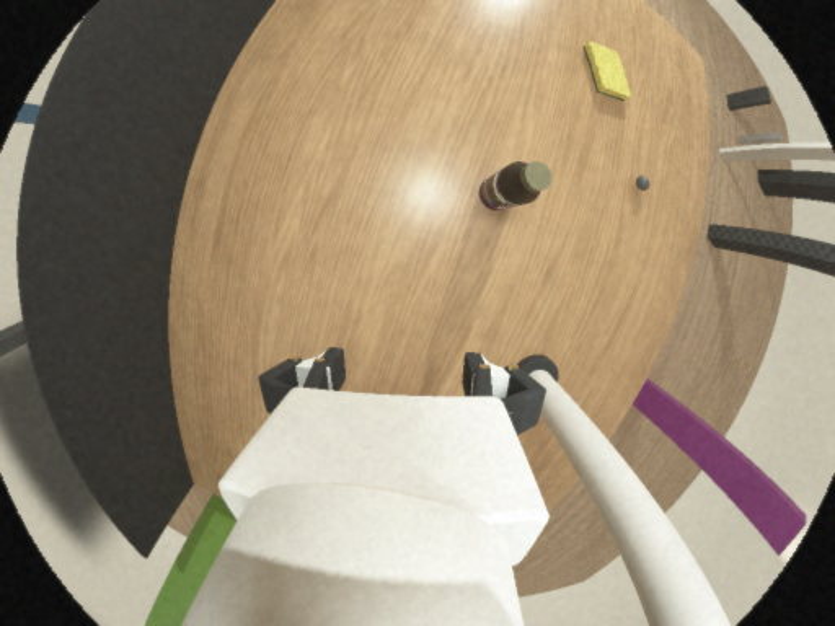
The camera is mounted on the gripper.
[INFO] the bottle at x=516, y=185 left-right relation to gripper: right
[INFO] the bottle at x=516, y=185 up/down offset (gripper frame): up: 12.9 cm
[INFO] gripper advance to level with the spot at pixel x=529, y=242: 26.4 cm
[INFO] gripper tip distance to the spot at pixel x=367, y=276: 25.9 cm
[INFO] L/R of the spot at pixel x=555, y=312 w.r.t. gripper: right
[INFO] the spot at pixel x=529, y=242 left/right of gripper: right
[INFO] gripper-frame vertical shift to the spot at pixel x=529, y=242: up: 7.0 cm
